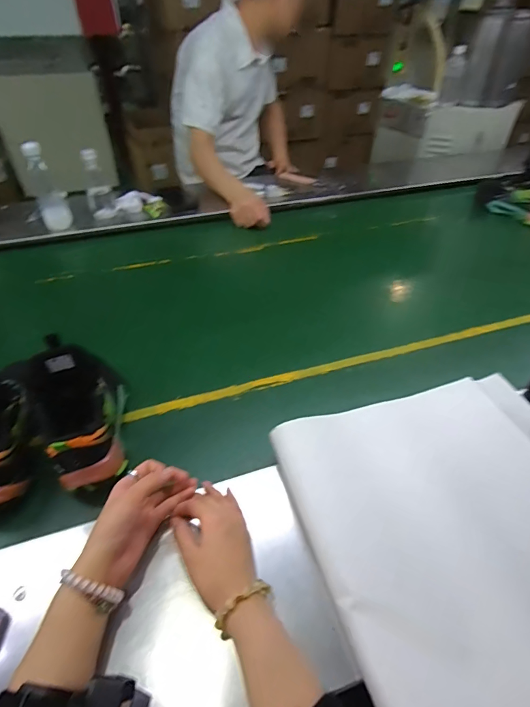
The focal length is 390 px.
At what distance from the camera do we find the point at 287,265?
1.057 meters

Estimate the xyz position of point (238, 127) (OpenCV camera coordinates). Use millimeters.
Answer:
(-86, -739, 1281)

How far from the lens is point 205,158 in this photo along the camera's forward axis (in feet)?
3.594

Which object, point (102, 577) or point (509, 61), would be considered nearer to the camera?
point (102, 577)

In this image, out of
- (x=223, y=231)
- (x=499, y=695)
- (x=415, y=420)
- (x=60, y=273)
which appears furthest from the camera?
(x=223, y=231)

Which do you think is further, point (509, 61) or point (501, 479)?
point (509, 61)

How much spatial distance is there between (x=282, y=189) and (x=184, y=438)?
33.42 inches

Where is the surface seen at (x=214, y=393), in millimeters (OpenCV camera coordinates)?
(-84, 66, 652)

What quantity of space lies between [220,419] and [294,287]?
55.0cm

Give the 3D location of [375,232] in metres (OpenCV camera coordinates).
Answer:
(0.300, -0.330, 1.070)

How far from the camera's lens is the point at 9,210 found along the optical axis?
1.014 m

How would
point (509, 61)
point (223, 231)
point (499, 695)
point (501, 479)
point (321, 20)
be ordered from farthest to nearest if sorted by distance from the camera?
point (321, 20) → point (509, 61) → point (223, 231) → point (501, 479) → point (499, 695)

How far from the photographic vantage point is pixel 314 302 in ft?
3.638

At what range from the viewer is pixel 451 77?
137.9 cm

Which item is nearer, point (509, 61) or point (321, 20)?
point (509, 61)

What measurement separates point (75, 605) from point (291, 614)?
393 millimetres

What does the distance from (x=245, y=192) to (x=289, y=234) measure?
0.160m

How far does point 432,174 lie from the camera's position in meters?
1.520

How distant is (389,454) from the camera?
510 millimetres

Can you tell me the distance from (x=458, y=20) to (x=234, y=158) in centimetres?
96.5

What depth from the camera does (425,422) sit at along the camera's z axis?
0.529m

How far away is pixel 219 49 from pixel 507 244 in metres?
0.942

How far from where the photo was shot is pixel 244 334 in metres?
1.048
